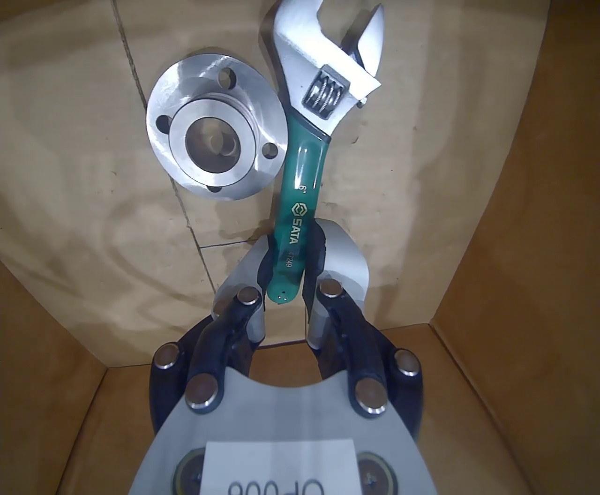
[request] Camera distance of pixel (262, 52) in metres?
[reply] about 0.08 m
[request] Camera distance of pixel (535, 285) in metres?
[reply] about 0.11 m
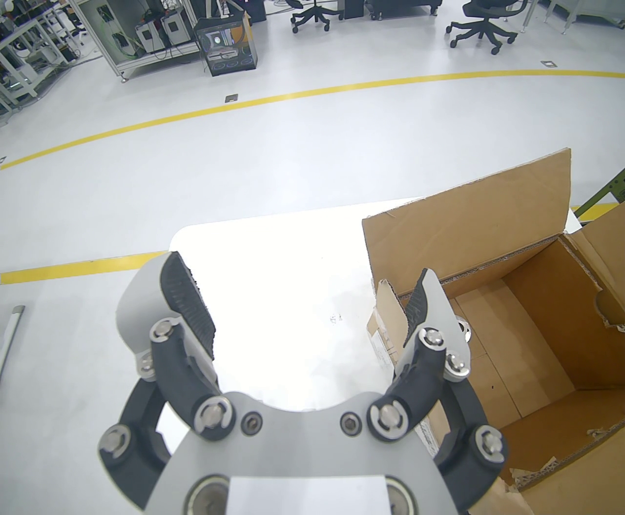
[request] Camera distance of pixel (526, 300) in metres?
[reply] about 0.42 m
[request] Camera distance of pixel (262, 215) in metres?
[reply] about 1.38 m
